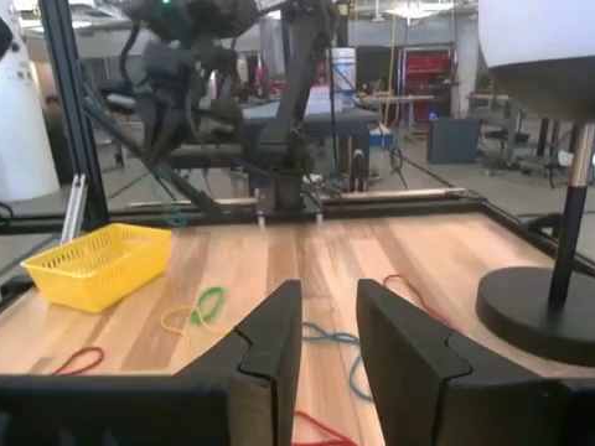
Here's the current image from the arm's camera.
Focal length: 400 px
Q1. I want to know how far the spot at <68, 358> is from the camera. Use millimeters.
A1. Approximately 388 millimeters.

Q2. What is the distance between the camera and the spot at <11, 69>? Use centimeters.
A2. Approximately 325.4 centimeters.

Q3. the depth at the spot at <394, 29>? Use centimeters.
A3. Approximately 380.1 centimeters.

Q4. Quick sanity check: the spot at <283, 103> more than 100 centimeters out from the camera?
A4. No.

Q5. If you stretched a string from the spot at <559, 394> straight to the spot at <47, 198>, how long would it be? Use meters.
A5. Approximately 4.267 meters.

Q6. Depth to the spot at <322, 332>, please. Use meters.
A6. Approximately 0.418 meters.

